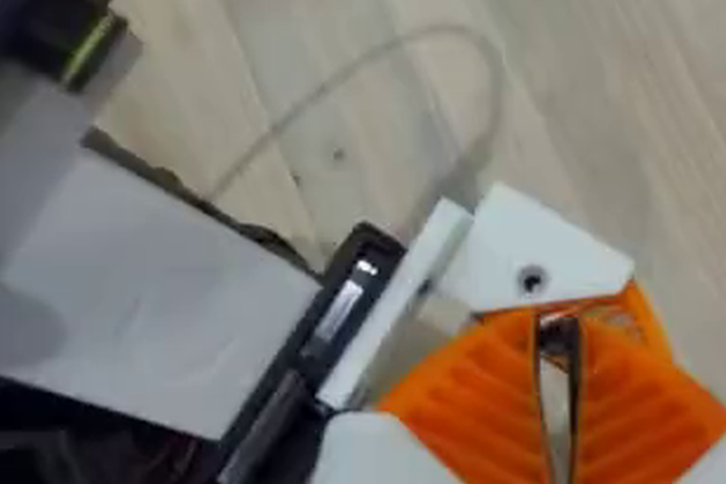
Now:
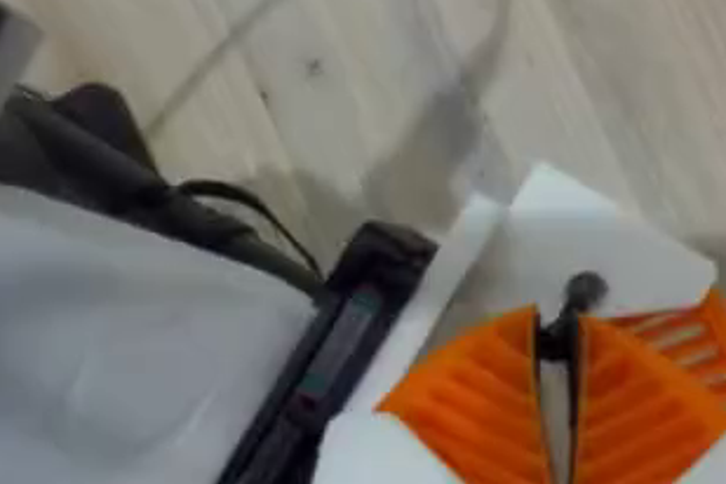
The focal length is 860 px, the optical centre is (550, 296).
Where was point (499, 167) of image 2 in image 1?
hidden
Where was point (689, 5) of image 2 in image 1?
[651, 104]
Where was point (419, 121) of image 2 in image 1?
[424, 198]
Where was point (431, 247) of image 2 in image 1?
[410, 243]
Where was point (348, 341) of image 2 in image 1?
[341, 304]
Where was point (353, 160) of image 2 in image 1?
hidden
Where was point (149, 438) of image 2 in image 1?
[185, 359]
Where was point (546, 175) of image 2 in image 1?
[498, 186]
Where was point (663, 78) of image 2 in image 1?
[630, 163]
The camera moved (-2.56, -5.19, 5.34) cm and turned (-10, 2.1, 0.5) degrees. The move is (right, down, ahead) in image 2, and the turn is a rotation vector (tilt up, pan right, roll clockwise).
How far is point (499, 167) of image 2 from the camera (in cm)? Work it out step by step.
Match in image 1: hidden, so can't triangulate
Estimated depth ≈ 38.9 cm
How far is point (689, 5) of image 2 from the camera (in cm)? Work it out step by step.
Match in image 1: (651, 104)
Lens distortion: small
With the camera's turn undone = (651, 104) rotated by (10, -2.1, -0.5) degrees = (621, -61)
Disparity in x = 621 - 689 = -68 px
Pixels from centre = 621 - 550 = 71 px
Depth = (focal length × move right - pixels from centre × move ahead) / disparity = (860 × (-2.56) - 71 × 5.34) / (-68) = (-2201.6 - 379.14) / (-68) = -2580.74 / (-68) = 38.0 cm
